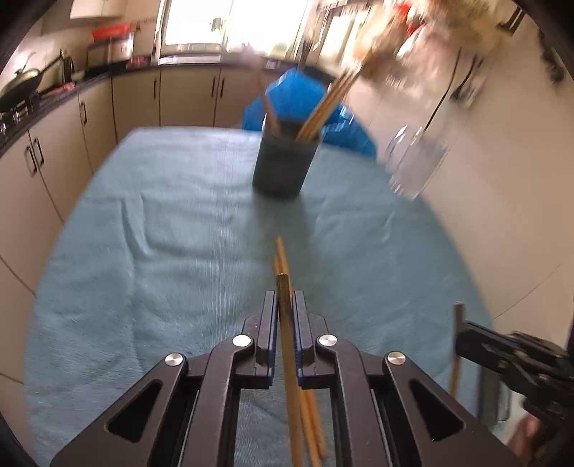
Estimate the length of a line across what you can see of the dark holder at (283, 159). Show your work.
Actual size ≈ 7.0 cm
Edges: (258, 153), (310, 164)
Apparent size = √((310 − 258)² + (164 − 153)²) = 53 px
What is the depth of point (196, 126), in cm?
118.9
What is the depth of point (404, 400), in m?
0.045
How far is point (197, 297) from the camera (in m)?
0.192
